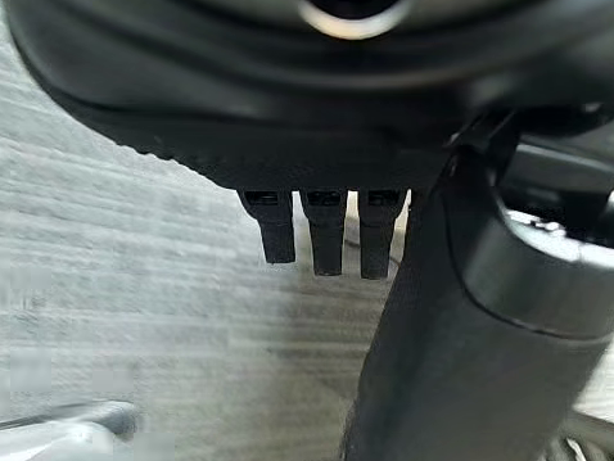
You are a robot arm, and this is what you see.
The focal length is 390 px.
Who's farther from the camera here, the surface at (373,199) or the surface at (526,18)? Answer: surface at (373,199)
What is the distance between the camera and the surface at (266,167)? Measure in millimetres. Answer: 80
Say the depth of the surface at (324,238). Measure in millimetres. Answer: 150
